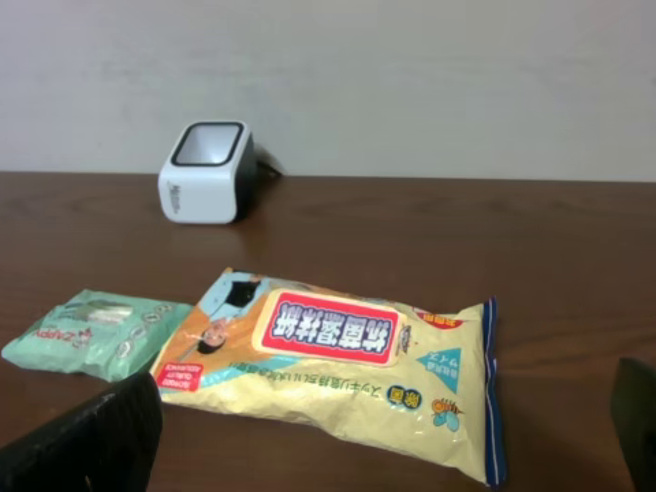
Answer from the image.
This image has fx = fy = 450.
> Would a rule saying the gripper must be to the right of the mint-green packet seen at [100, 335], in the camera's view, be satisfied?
Yes
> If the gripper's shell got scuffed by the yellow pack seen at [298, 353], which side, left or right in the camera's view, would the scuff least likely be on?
Right
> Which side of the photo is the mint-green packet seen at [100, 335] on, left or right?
Left
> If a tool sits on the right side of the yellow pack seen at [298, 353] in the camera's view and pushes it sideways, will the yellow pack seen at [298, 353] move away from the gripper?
Yes
